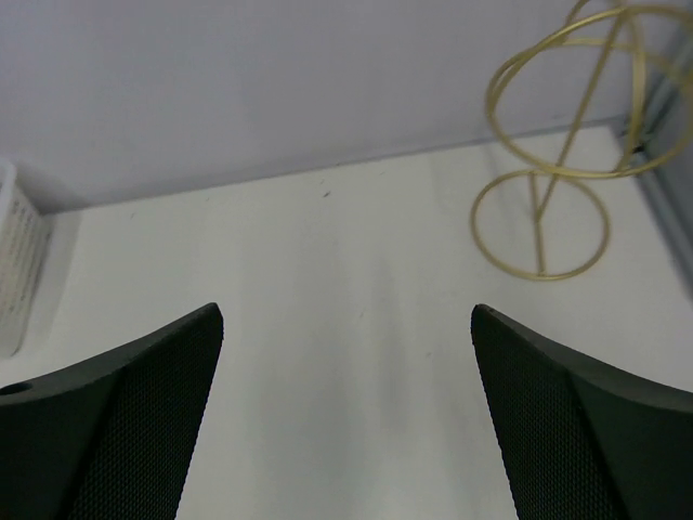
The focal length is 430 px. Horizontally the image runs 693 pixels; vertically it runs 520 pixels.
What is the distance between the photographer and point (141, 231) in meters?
0.566

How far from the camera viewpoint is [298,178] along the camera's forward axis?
0.559 m

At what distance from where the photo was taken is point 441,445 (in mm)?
382

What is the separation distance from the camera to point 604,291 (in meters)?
0.419

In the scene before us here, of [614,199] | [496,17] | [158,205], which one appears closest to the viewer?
[496,17]

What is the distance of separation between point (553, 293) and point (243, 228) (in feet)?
1.207

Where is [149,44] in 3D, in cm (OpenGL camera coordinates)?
(-19.5, 21.1, -40.6)

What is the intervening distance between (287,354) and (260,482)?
123mm

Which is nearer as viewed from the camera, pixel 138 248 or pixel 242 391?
pixel 242 391

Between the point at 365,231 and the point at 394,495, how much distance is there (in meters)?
0.277

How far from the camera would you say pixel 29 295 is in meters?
0.537

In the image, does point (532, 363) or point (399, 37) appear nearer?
point (532, 363)

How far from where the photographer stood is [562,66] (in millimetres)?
459

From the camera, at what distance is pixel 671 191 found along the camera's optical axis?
18.48 inches

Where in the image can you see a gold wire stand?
(538, 217)

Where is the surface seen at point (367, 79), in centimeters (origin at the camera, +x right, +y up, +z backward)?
(1.8, 19.9, -45.9)

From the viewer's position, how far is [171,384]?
4.26 inches

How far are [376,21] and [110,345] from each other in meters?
0.457

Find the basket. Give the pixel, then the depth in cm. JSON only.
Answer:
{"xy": [16, 260], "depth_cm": 51.1}
